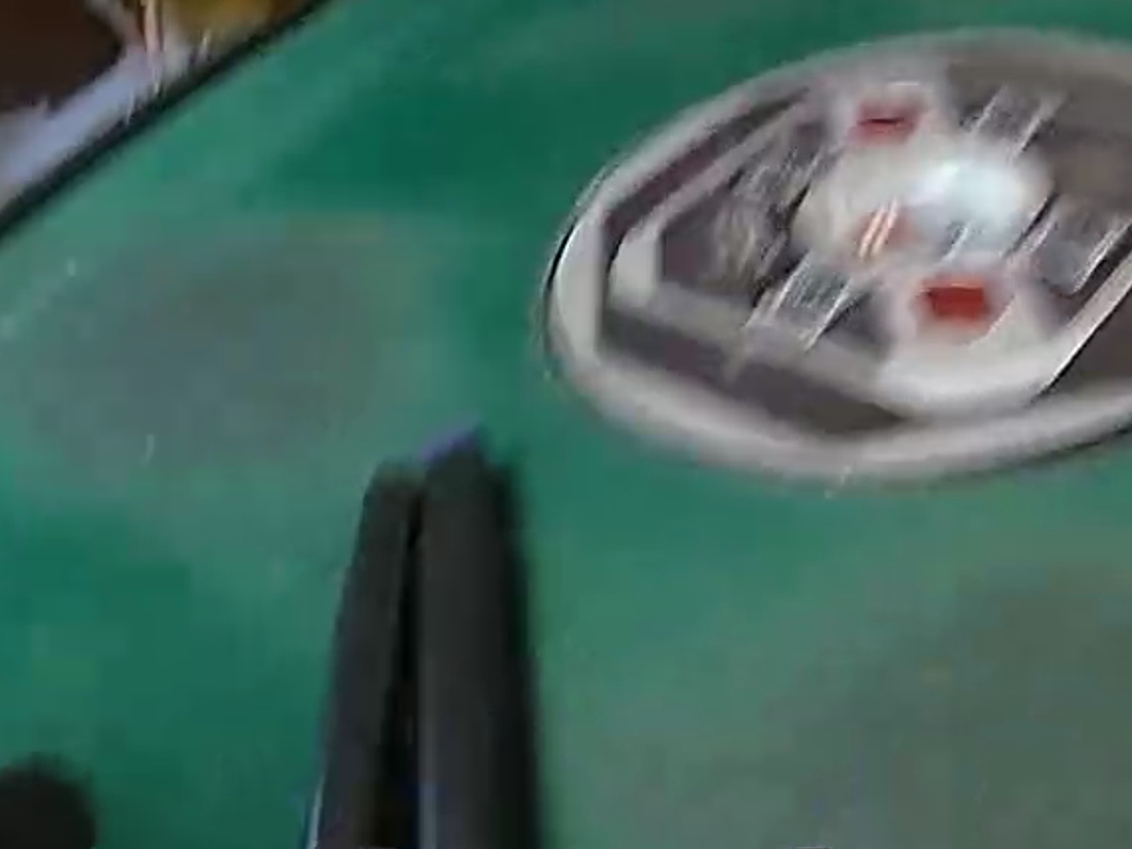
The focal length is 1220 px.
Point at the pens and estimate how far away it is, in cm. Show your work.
Location: (456, 738)
Endpoints: (416, 783), (535, 782)
Span in pixels = √((535 − 416)² + (783 − 782)²) = 119 px
Actual span ≈ 2.0 cm
Depth = focal length × actual span / span in pixels = 1220 × 2.0 / 119 = 20.5 cm
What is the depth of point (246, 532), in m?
0.28
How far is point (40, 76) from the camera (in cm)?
335.5
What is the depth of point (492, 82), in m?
0.43
